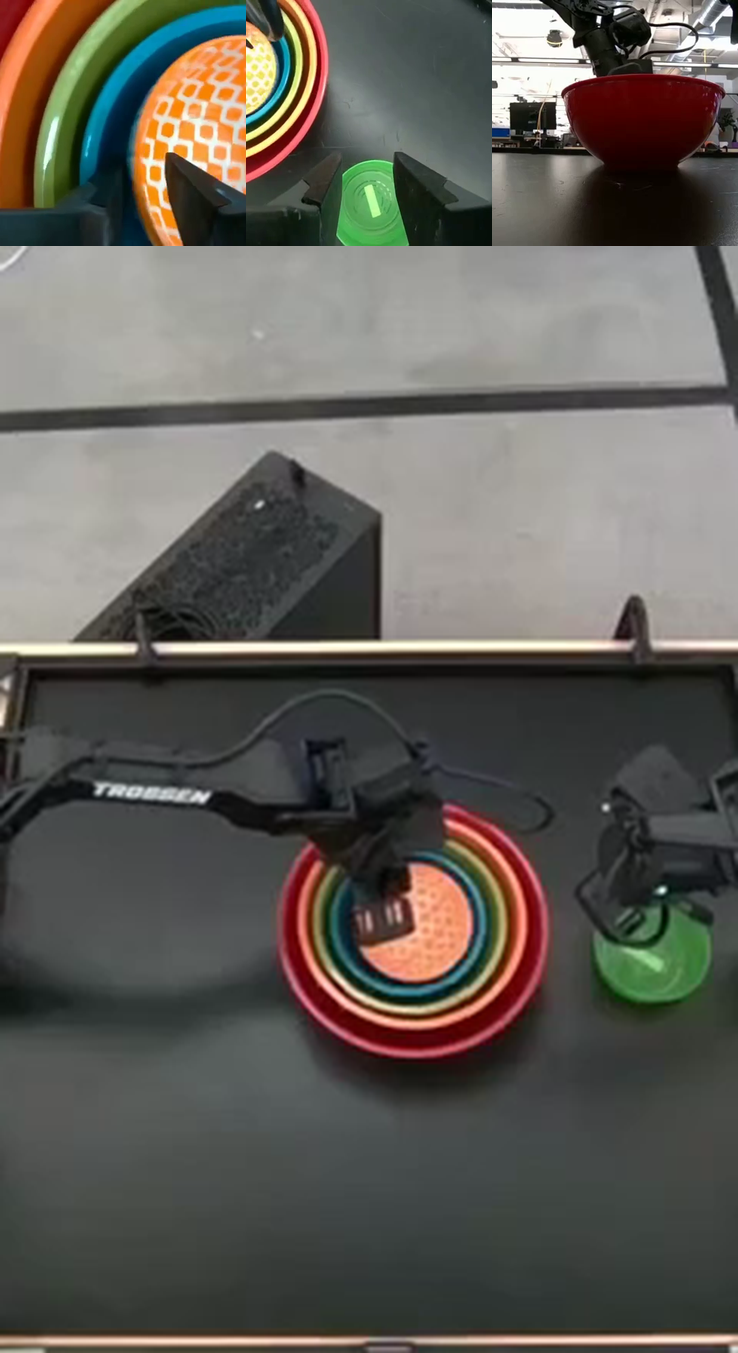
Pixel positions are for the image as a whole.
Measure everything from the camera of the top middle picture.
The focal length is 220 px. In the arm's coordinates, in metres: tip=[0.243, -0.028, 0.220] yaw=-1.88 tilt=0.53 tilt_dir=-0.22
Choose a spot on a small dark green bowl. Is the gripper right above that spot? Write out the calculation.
Small dark green bowl: pixel (370, 204)
Where the gripper would land: (357, 161)
Error right in the image ≈ 0.018 m
Error up in the image ≈ -0.060 m
Image right, in the arm's axes = (cos(yaw), sin(yaw)) = (cos(-1.88), sin(-1.88)) = (-0.304, -0.953)
Image up, in the arm's axes = (-sin(yaw), cos(yaw)) = (0.953, -0.304)
Move = error right · image right + error up · image up = 0.018 · (-0.304, -0.953) + (-0.060) · (0.953, -0.304) = (-0.063, 0.001) m
Goal = tip + move = (0.243, -0.028) + (-0.063, 0.001) = (0.180, -0.027) m
Distance to move = √((-0.063)² + 0.001²) = 0.063 m
Lined up (within 0.02 m)? 0.063 ≥ 0.02, so no
